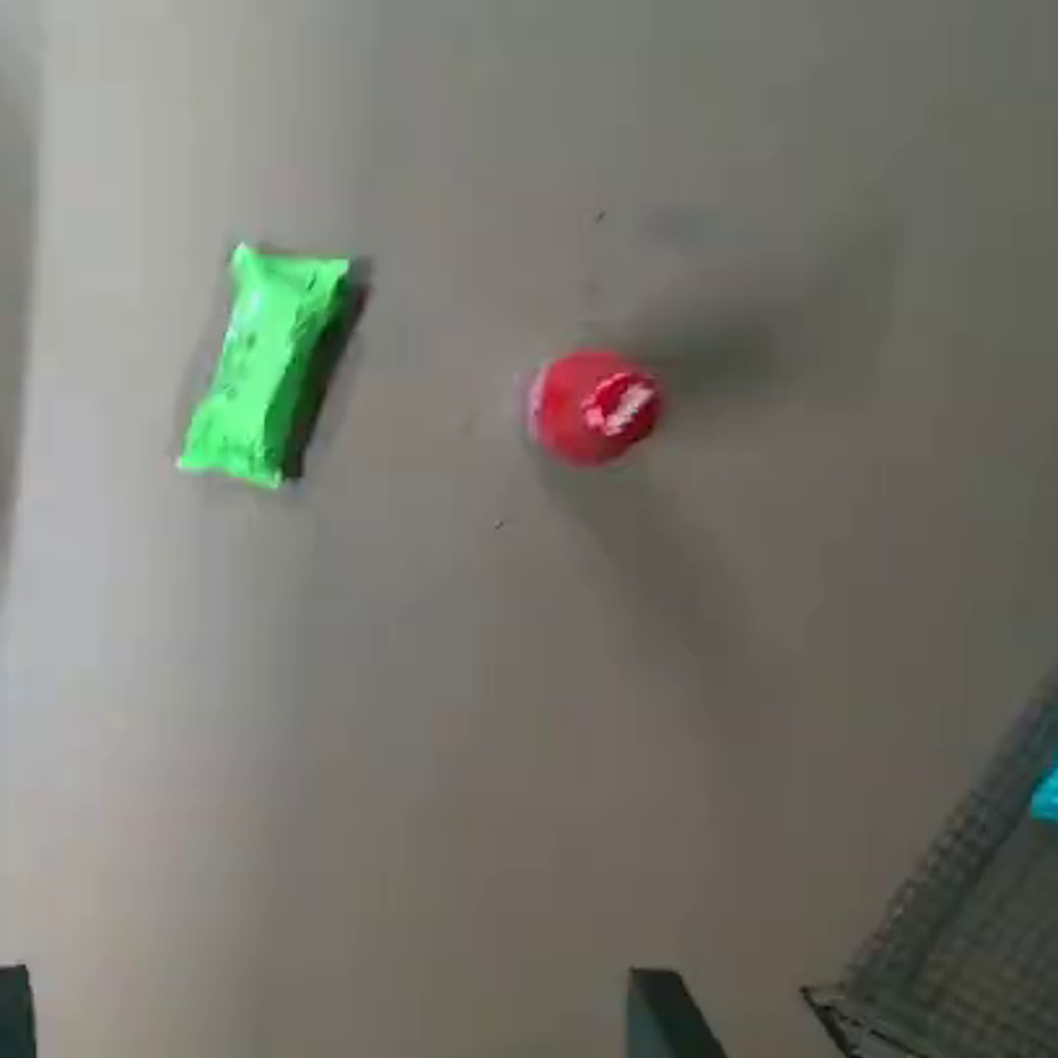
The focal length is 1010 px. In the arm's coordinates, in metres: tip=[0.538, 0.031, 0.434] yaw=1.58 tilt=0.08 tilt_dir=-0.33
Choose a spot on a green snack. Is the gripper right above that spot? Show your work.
Green snack: pixel (289, 296)
Going straight down, the gripper lands at: (399, 582)
Offset right in the picture ~ -0.055 m
Offset up in the picture ~ 0.153 m
Picture right, in the arm's axes = (cos(yaw), sin(yaw)) = (cos(1.58), sin(1.58)) = (-0.009, 1.000)
Picture up, in the arm's axes = (-sin(yaw), cos(yaw)) = (-1.000, -0.009)
Move = offset right * picture right + offset up * picture up = -0.055 * (-0.009, 1.000) + 0.153 * (-1.000, -0.009) = (-0.153, -0.056) m
Target = tip + move = (0.538, 0.031) + (-0.153, -0.056) = (0.385, -0.025) m
Length of the move = sqrt((-0.153)**2 + (-0.056)**2) = 0.163 m
Lined up (within 0.02 m)? 0.163 >= 0.02, so no
